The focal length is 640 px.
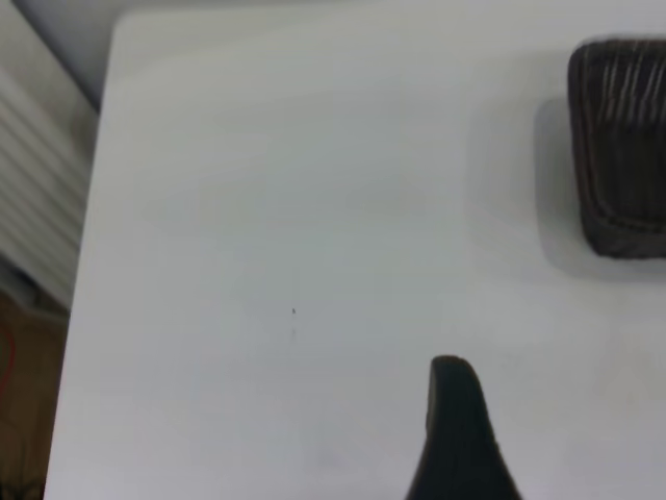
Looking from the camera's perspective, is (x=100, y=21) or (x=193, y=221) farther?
(x=100, y=21)

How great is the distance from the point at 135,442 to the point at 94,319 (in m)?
0.123

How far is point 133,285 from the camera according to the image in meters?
0.606

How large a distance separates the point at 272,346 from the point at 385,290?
11.6 centimetres

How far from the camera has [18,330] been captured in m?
1.592

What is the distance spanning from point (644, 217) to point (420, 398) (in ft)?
1.775

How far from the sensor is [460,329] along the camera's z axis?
0.572 metres

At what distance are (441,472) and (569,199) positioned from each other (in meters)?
0.568

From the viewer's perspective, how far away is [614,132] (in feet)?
1.979

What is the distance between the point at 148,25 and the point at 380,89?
275 mm

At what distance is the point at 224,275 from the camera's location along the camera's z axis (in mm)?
605

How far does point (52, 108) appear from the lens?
81.0cm

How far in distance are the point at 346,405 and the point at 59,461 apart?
24.9 centimetres

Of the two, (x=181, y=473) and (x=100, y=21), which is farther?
(x=100, y=21)

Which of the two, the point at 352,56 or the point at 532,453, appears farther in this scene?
the point at 352,56

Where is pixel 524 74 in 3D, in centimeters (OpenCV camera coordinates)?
(19.2, -19.1, 66.7)

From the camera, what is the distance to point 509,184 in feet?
2.041

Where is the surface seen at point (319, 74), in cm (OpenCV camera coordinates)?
(-2.1, -19.6, 68.4)

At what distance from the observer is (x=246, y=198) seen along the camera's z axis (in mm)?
634

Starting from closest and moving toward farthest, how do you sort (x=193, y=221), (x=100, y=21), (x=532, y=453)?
(x=532, y=453) < (x=193, y=221) < (x=100, y=21)

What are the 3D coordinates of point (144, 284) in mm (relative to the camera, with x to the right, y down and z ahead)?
(-186, 26, 606)

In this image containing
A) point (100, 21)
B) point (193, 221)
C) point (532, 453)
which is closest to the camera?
point (532, 453)

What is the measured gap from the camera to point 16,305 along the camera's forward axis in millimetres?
1616
